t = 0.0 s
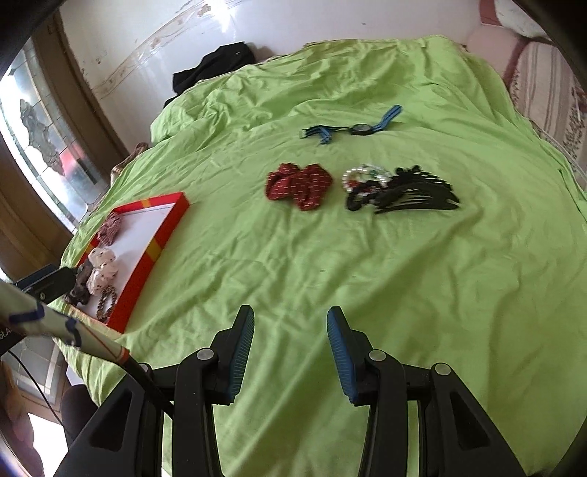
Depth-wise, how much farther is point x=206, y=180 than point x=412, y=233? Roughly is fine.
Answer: 20 centimeters
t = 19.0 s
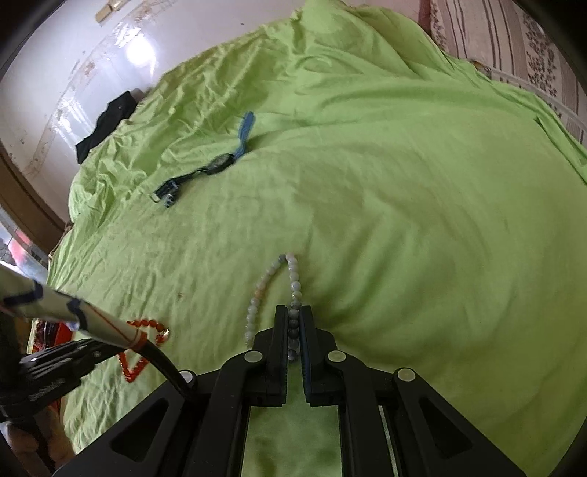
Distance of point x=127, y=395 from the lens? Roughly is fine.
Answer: 13 centimeters
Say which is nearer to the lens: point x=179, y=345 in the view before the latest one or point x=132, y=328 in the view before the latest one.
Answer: Point x=179, y=345 in the view before the latest one
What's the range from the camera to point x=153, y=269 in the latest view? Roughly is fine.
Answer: 22 centimeters
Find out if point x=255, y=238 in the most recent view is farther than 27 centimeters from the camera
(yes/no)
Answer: No
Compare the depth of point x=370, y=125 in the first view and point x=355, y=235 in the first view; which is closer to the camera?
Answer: Point x=355, y=235 in the first view
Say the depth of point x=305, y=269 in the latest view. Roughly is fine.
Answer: 14 centimeters
